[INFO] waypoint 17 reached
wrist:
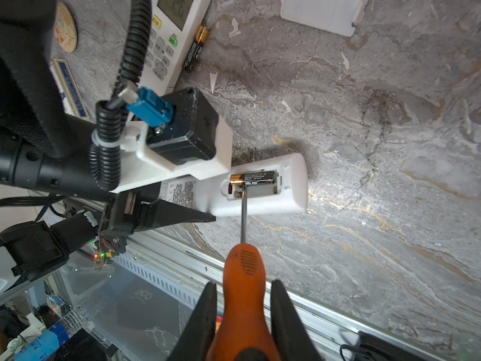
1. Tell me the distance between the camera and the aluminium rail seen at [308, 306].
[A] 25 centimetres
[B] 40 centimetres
[A] 25 centimetres
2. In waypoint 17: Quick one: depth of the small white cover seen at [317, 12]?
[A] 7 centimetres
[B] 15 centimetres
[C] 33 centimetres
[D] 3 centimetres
[B] 15 centimetres
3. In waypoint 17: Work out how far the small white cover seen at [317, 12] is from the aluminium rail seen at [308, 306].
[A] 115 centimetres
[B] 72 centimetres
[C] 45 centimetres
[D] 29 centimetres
[D] 29 centimetres
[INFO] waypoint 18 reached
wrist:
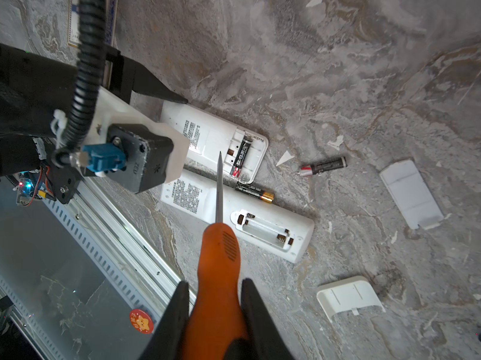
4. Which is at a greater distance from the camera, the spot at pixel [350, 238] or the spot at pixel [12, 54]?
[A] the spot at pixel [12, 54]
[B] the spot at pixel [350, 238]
[B] the spot at pixel [350, 238]
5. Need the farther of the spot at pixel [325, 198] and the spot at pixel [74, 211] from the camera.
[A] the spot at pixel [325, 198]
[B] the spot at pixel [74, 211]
[B] the spot at pixel [74, 211]
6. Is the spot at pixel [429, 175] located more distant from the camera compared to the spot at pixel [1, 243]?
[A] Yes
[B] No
[B] No
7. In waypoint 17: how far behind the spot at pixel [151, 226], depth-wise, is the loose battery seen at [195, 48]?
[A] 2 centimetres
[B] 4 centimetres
[B] 4 centimetres
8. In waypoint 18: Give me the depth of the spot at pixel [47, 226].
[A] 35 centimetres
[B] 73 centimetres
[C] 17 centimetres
[A] 35 centimetres
